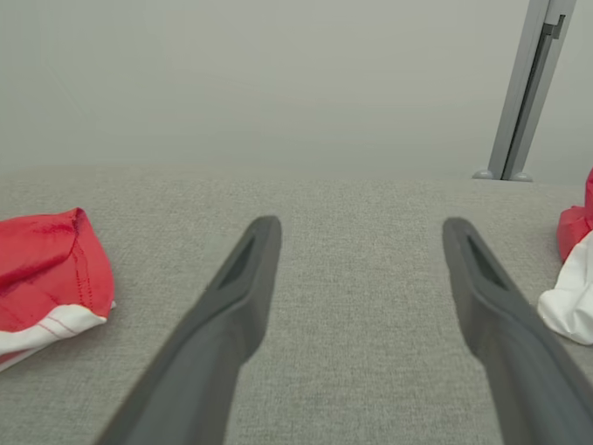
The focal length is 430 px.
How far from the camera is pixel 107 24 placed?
672mm

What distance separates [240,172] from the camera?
17.52 inches

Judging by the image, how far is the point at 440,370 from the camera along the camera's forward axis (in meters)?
0.218

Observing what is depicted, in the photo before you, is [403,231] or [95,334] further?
[403,231]

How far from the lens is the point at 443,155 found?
0.711 meters

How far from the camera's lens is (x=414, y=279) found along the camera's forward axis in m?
0.277

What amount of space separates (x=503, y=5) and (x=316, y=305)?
22.00 inches

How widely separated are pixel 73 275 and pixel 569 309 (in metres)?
0.290

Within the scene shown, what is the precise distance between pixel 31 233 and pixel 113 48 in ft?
1.536

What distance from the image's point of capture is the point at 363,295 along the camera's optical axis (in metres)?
0.267

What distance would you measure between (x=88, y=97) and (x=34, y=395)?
624 mm

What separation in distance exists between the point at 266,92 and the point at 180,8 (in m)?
0.168

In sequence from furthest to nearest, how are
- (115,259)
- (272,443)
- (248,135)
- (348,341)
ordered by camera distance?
(248,135) → (115,259) → (348,341) → (272,443)

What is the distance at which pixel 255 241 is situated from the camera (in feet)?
0.319

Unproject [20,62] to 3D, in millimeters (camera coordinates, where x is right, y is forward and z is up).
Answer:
(-425, 722, 249)

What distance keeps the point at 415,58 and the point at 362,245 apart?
1.431 feet

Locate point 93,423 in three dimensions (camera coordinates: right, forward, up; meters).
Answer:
(-0.089, 0.211, -0.090)

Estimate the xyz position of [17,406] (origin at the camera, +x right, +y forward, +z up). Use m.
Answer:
(-0.127, 0.221, -0.084)

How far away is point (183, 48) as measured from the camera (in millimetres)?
675

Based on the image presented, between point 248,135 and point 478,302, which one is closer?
point 478,302

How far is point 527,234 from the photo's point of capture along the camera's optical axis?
32.1 centimetres

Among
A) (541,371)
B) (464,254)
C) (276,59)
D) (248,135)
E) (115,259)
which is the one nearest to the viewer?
(541,371)

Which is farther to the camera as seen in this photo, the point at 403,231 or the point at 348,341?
the point at 403,231
